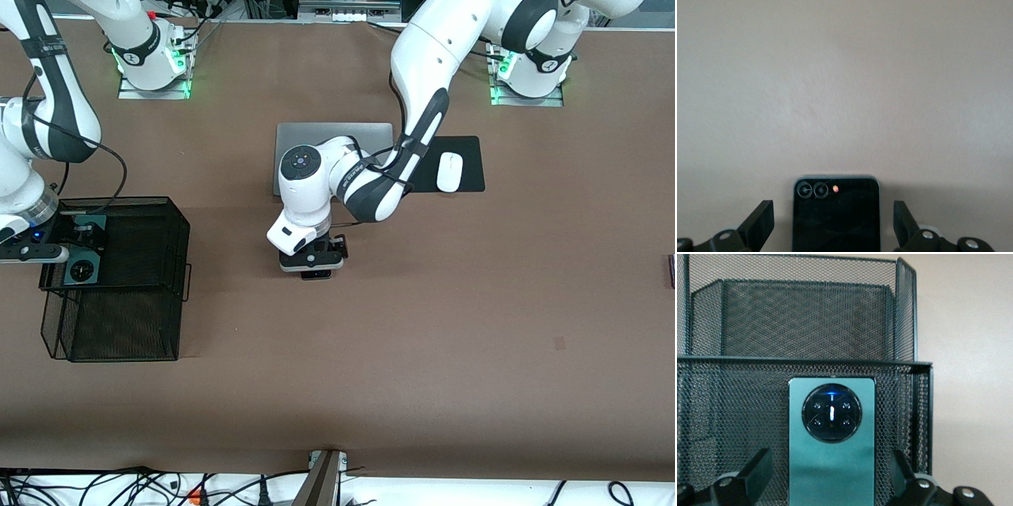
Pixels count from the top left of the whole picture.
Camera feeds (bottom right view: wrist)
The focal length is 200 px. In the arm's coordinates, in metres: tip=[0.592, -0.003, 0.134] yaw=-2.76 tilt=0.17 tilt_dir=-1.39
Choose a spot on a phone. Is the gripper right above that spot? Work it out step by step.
Phone: pixel (832, 464)
Spot straight below the gripper: (832, 454)
Offset right in the picture ≈ 0.001 m
Offset up in the picture ≈ -0.007 m
Picture right, in the arm's axes = (cos(yaw), sin(yaw)) = (cos(-2.76), sin(-2.76)) = (-0.928, -0.372)
Picture up, in the arm's axes = (-sin(yaw), cos(yaw)) = (0.372, -0.928)
Move = offset right * picture right + offset up * picture up = 0.001 * (-0.928, -0.372) + (-0.007) * (0.372, -0.928) = (-0.004, 0.006) m
New position = tip + move = (0.592, -0.003) + (-0.004, 0.006) = (0.588, 0.003) m
Length of the move = sqrt((-0.004)^2 + 0.006^2) = 0.007 m
Lined up (within 0.02 m)? 0.007 < 0.02, so yes
